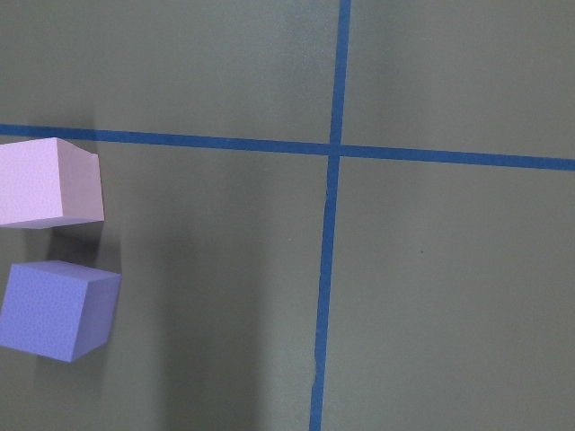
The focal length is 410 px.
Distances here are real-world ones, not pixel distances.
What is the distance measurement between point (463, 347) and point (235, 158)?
0.257m

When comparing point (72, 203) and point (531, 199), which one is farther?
point (531, 199)

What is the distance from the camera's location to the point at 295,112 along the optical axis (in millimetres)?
368

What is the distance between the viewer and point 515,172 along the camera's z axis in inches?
14.18

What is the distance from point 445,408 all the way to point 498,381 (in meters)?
0.051

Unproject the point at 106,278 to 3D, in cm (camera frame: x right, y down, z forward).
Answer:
(-14.8, 5.3, 33.8)

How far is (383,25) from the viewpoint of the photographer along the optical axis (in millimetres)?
369

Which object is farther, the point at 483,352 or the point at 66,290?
the point at 483,352

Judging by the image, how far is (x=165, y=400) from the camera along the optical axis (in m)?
0.363

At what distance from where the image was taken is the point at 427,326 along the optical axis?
0.358 meters

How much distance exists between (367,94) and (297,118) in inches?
2.54

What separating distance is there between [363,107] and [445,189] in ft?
0.332

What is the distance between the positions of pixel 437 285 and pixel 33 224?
1.112 feet

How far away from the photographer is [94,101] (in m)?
0.375

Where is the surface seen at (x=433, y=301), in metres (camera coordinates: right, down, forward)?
(0.126, 0.076, 0.359)

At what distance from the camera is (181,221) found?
368 millimetres

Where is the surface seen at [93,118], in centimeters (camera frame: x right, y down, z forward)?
(-17.5, -8.6, 37.4)

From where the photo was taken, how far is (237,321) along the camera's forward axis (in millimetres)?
363

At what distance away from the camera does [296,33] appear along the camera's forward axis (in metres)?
0.371

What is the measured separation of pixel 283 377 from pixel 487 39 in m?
0.347
